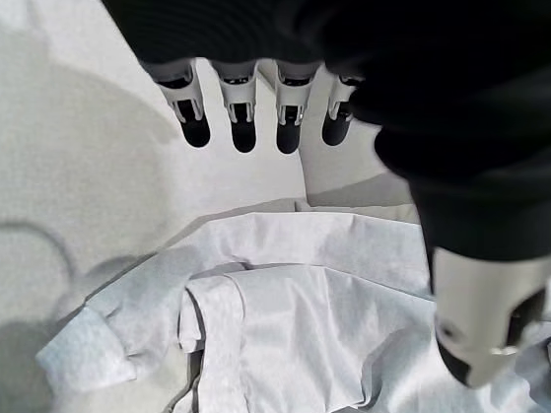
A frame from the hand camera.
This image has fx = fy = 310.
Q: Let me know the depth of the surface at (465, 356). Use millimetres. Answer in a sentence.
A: Seen from the camera, the surface at (465, 356) lies at a depth of 71 mm.
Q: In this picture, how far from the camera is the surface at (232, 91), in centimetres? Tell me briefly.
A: The surface at (232, 91) is at a depth of 13.5 cm.
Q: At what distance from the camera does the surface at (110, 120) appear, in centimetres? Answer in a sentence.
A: The estimated depth of the surface at (110, 120) from the camera is 29.9 cm.
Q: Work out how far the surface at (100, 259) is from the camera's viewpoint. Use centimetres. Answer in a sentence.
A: Relative to the camera, the surface at (100, 259) sits at a depth of 28.2 cm.
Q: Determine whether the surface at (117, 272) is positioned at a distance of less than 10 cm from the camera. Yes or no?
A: no
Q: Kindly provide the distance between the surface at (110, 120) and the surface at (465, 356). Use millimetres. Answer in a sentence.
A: The segment joining the surface at (110, 120) and the surface at (465, 356) has a length of 325 mm.
